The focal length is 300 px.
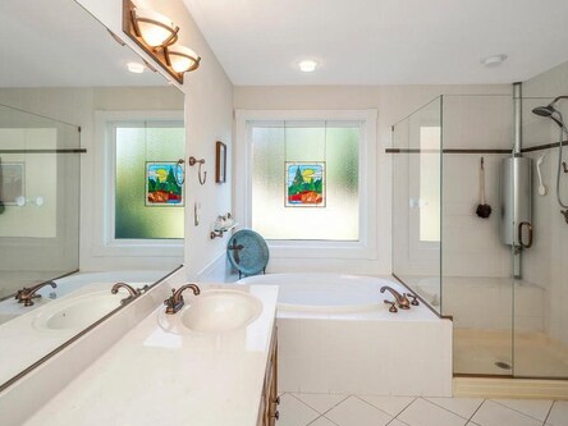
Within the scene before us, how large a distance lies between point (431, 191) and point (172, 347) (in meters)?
2.26

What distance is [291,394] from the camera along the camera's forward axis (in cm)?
199

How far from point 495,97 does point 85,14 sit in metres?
3.26

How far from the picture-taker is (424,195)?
2581mm

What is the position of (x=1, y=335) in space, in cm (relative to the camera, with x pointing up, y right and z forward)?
(-29, -68, 73)

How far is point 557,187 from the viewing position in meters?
2.49

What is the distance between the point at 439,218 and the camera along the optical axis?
2.29m

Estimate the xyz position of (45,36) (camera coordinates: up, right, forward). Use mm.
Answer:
(510, -685, 843)

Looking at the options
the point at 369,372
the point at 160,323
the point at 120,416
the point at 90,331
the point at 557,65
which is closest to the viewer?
the point at 120,416

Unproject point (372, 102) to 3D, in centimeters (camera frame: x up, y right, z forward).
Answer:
(111, 90, 296)

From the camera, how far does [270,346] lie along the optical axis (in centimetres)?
121

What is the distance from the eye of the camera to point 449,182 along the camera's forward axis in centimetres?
288

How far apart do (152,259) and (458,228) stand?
107 inches

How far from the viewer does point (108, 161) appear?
1.18 meters

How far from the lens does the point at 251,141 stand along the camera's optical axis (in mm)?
3106

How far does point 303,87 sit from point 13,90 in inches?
103

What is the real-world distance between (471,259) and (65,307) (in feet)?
10.3

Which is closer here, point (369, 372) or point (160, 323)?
point (160, 323)

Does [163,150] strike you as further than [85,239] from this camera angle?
Yes

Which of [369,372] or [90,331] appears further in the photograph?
[369,372]

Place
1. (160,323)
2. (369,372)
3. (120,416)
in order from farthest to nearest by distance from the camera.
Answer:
1. (369,372)
2. (160,323)
3. (120,416)

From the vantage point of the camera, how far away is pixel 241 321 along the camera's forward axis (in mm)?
1493

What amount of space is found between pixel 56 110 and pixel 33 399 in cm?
78
